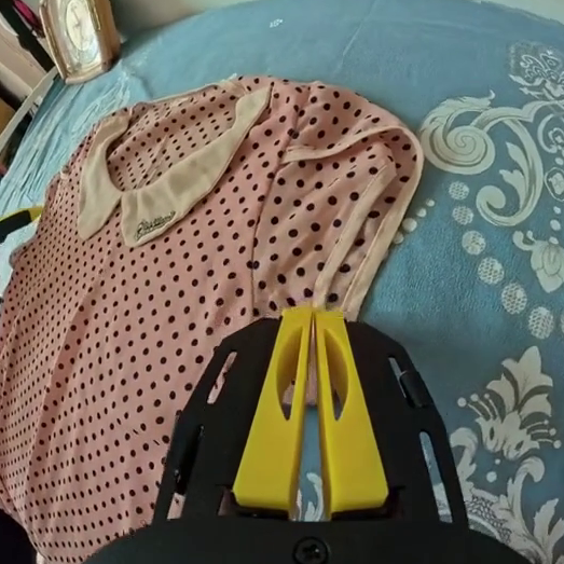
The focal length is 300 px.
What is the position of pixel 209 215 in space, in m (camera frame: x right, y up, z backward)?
(-0.062, 0.058, -0.255)

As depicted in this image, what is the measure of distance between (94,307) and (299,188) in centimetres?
22.9

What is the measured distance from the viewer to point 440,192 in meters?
0.186

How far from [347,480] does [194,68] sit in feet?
1.640

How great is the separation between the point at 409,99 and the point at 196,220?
21.1cm

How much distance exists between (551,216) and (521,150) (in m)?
0.059

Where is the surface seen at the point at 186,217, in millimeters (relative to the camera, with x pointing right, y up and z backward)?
(-88, 60, -269)

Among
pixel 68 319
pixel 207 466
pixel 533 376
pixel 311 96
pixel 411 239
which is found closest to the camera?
pixel 207 466

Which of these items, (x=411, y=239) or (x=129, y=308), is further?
(x=129, y=308)

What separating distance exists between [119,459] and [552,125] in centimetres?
45.4

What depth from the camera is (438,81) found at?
0.719 ft

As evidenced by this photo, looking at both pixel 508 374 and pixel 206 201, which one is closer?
pixel 508 374

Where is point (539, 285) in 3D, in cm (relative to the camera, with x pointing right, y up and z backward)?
(15.4, 0.3, -14.1)

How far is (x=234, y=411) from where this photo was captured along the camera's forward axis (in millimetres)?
75

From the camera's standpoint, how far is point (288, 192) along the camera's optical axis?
0.227 meters

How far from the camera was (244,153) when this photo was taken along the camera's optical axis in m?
0.260

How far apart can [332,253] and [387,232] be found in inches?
1.53

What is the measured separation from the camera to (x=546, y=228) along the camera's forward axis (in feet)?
0.494

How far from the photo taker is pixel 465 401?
13.7cm

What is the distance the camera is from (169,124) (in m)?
0.320

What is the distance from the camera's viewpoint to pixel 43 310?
32.4cm

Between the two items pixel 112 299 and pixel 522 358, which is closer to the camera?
pixel 522 358

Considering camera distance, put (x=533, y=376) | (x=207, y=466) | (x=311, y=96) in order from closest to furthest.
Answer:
(x=207, y=466)
(x=533, y=376)
(x=311, y=96)
